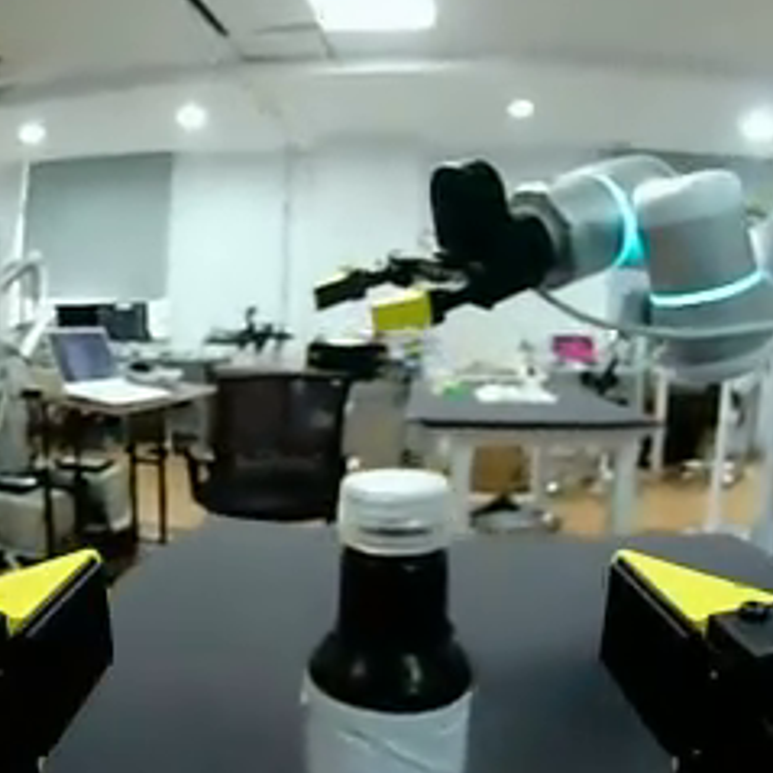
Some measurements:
- estimated width of the cap at (396, 506): 3.8cm
- the bottle at (389, 674) depth value: 19.9cm
